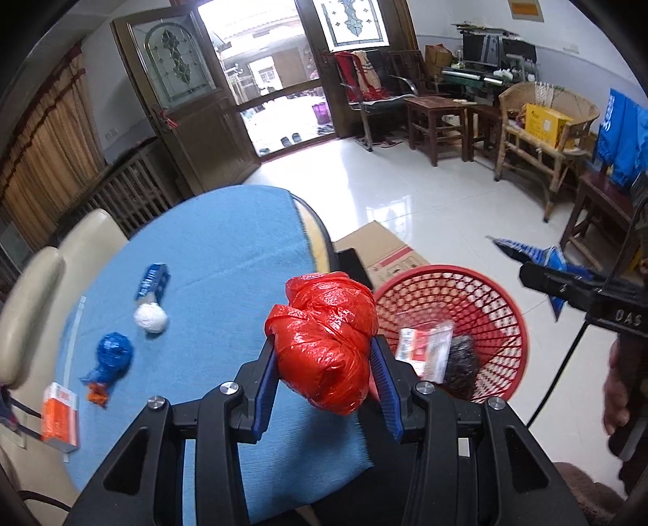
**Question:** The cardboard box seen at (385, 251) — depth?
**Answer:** 58.2 centimetres

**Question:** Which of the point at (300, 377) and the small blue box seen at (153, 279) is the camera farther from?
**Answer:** the small blue box seen at (153, 279)

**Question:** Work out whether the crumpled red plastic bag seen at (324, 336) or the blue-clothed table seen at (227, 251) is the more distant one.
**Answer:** the blue-clothed table

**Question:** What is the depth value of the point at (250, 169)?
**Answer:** 232.3 centimetres

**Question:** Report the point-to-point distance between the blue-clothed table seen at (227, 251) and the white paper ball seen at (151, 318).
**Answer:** 18.6 centimetres

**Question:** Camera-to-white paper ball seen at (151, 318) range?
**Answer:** 32.3 centimetres

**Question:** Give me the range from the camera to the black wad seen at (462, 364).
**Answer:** 32.1 centimetres

